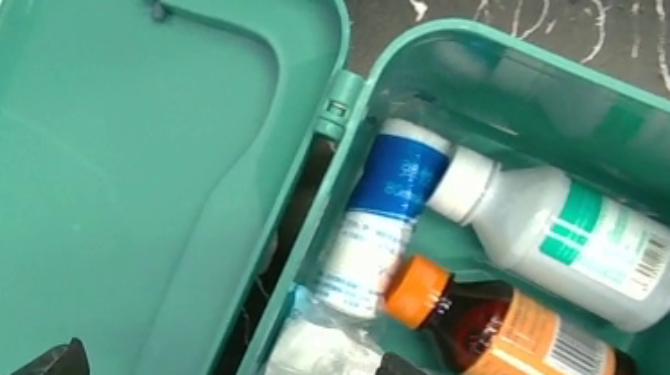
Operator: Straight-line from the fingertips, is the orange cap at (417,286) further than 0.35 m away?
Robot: No.
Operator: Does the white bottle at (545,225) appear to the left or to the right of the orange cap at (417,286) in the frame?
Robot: right
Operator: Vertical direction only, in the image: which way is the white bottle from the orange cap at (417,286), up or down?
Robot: up
